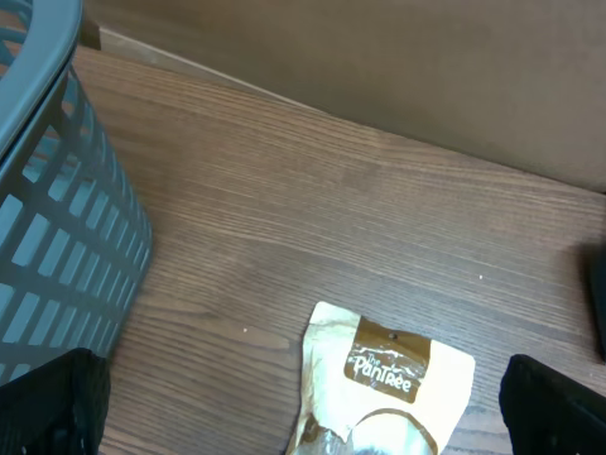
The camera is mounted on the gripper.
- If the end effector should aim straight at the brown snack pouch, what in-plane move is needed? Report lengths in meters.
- right 0.077 meters, then down 0.203 meters
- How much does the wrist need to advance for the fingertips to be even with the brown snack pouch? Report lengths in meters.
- 0.192 meters
